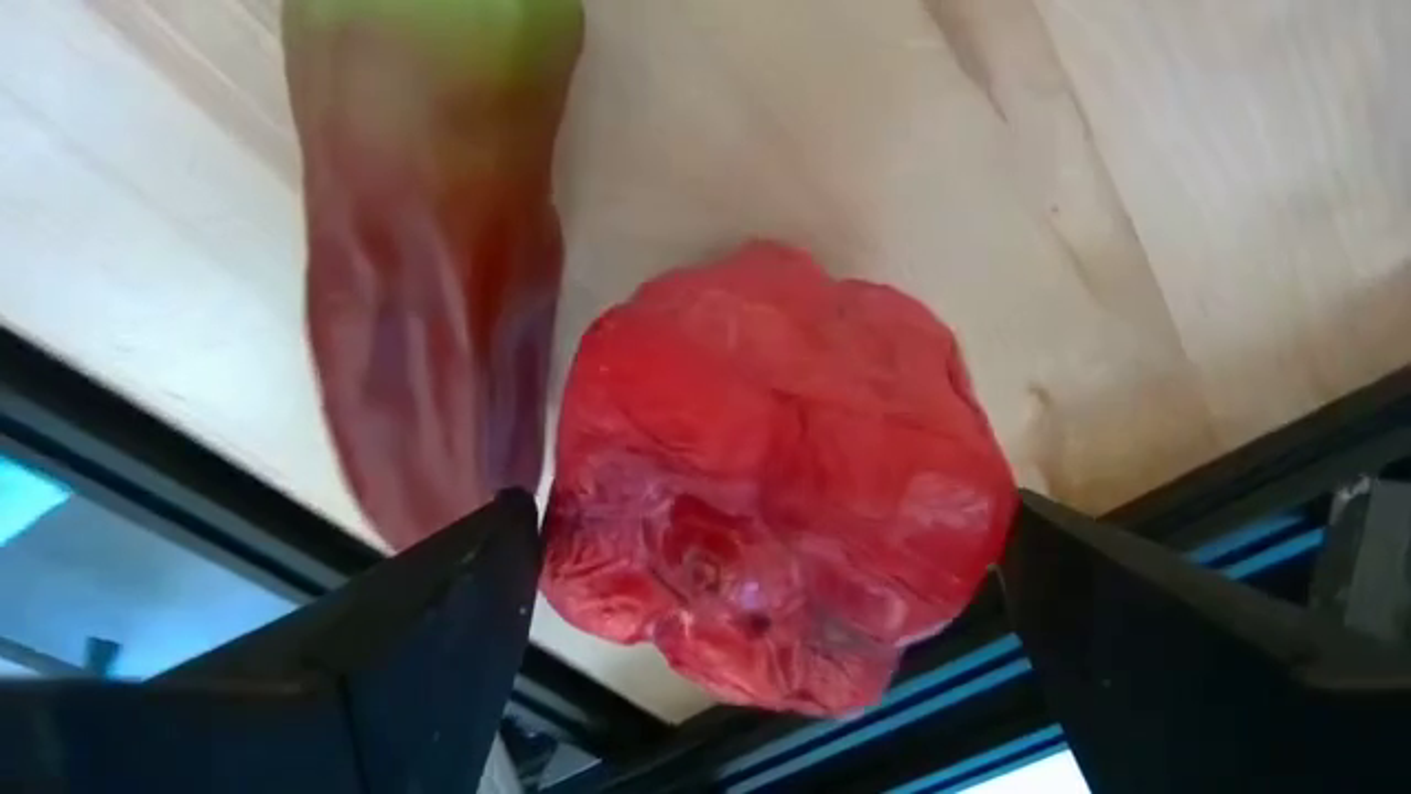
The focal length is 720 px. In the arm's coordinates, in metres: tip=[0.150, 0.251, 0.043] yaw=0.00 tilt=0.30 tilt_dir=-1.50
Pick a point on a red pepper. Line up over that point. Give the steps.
Red pepper: at (428, 78)
Where the gripper would land: (769, 520)
Offset right in the picture ≈ -0.049 m
Offset up in the picture ≈ 0.055 m
Picture right, in the arm's axes = (cos(yaw), sin(yaw)) = (cos(0.00), sin(0.00)) = (1.000, 0.000)
Picture up, in the arm's axes = (-sin(yaw), cos(yaw)) = (0.000, 1.000)
Move = offset right × picture right + offset up × picture up = -0.049 × (1.000, 0.000) + 0.055 × (0.000, 1.000) = (-0.049, 0.055) m
Goal = tip + move = (0.150, 0.251) + (-0.049, 0.055) = (0.101, 0.306) m
Distance to move = √((-0.049)² + 0.055²) = 0.074 m
Lined up before the move (within 0.02 m)? 0.074 ≥ 0.02, so no
